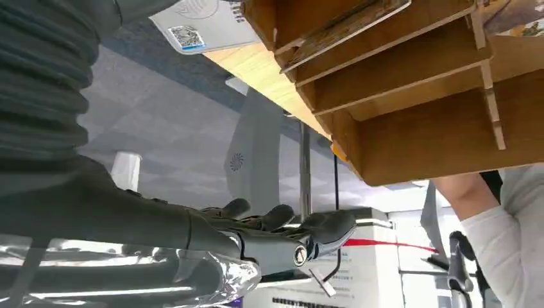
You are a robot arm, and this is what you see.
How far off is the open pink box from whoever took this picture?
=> I don't see any open pink box in this image.
Tell me how far into the scene pixel 313,65 sits, measured from the camera.
=> Looks like 6.9 inches.
At which pixel can you see a QR code, and how far away, in inches?
=> 191,31, 8.9 inches
Any box in view?
=> Yes
